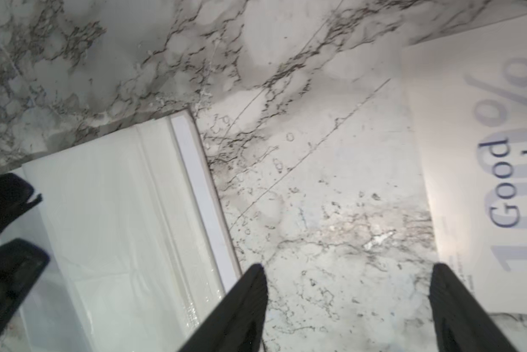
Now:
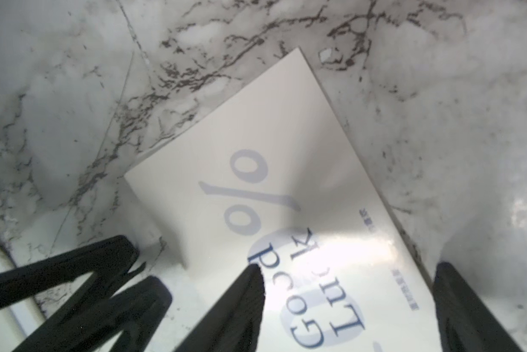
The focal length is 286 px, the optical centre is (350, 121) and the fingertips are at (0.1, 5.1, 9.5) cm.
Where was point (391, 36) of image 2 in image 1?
out of view
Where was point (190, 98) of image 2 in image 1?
[397, 14]
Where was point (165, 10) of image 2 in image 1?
out of view
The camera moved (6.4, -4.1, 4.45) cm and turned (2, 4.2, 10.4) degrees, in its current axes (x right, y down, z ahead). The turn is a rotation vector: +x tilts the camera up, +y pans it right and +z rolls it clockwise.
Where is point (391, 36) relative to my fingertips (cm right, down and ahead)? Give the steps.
In image 1: out of view, so can't triangulate
Estimated depth ~ 8.3 cm
Right of the camera ~ 1.2 cm
Down from the camera ~ -2.3 cm
Offset = (right, down, depth) - fingertips = (1.2, -2.3, 8.3) - (0.1, 5.1, 9.5) = (1.1, -7.4, -1.2) cm
Between the fingers? no
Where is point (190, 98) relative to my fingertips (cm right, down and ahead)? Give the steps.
In image 1: (397, 14)
Lens distortion: small
With the camera's turn undone = (397, 14) rotated by (-2, -4.2, -10.4) degrees = (357, 21)
Parallax in x = 357 - 190 = 167 px
Pixels from centre = 357 - 350 = 7 px
Depth = (focal length * move right - pixels from centre * move ahead) / parallax = (286 * 6.4 - 7 * 4.45) / 167 = (1830.4 - 31.15) / 167 = 1799.25 / 167 = 10.8 cm
Right of the camera = (x - centre x) * depth / focal length = (190 - 350) * 10.8 / 286 = -6.0 cm
Down from the camera = (y - centre y) * depth / focal length = (98 - 121) * 10.8 / 286 = -0.9 cm
Offset = (right, down, depth) - fingertips = (-6.0, -0.9, 10.8) - (0.1, 5.1, 9.5) = (-6.1, -6.0, 1.3) cm
Between the fingers? no
